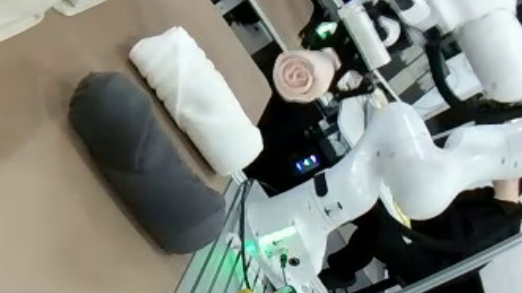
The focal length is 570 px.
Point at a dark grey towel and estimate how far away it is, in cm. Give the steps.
Position in the image: (180, 213)
Opposite edges: (84, 79), (205, 245)
Apparent span = √((205 - 84)² + (245 - 79)²) = 205 px
Actual span ≈ 20.8 cm
Distance = focal length · actual span / apparent span = 570 · 20.8 / 205 = 57.8 cm
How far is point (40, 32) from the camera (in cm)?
60.1
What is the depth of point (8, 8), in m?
0.453
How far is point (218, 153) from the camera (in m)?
0.744
